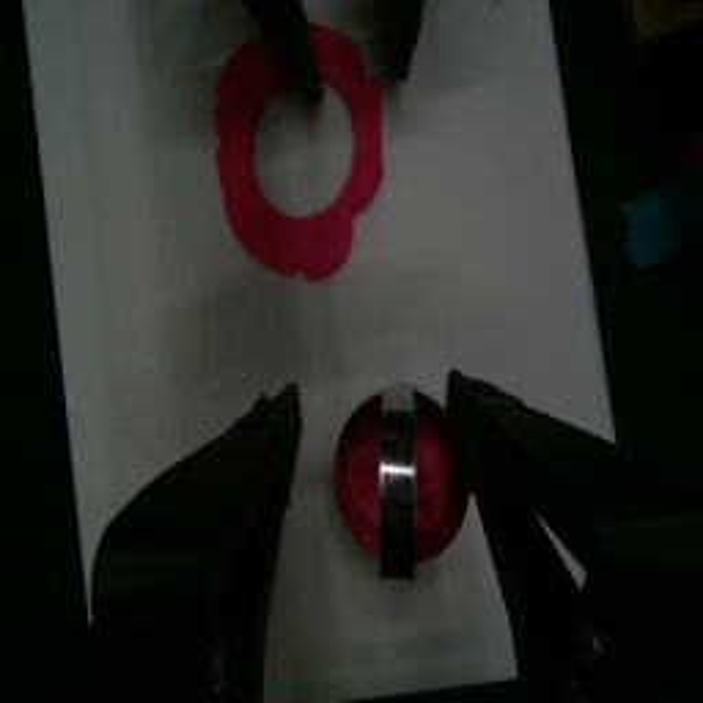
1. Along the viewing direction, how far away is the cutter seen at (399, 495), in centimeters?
13.3 cm
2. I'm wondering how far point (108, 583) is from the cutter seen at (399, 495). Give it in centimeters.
8.4 cm
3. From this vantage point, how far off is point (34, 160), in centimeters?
21.3 cm
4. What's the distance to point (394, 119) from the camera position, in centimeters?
19.7 cm
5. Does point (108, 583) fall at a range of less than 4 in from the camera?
yes
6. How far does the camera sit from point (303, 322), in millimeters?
198 mm
